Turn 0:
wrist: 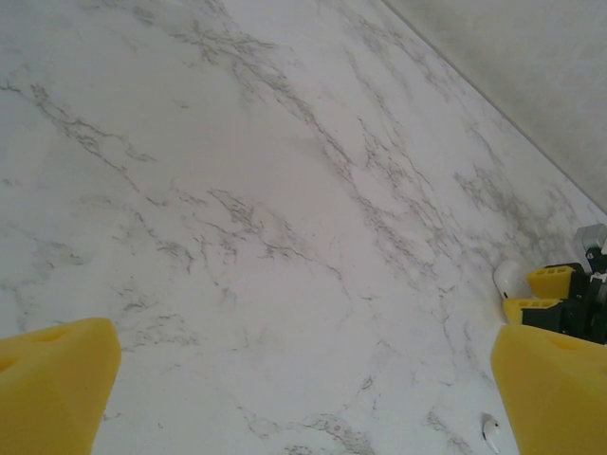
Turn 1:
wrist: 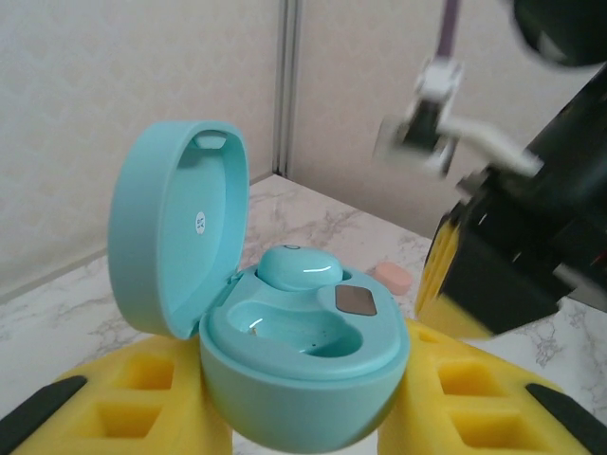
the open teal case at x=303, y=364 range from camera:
5.5 cm
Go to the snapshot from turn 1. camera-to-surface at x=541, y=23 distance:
15.9 cm
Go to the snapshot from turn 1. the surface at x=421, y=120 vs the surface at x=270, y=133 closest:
The surface at x=421, y=120
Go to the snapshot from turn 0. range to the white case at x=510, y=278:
45.3 cm
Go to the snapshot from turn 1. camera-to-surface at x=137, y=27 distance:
52.0 cm
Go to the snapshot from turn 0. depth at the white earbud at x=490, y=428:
38.3 cm
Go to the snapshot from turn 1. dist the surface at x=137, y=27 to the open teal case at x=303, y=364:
60.3 cm
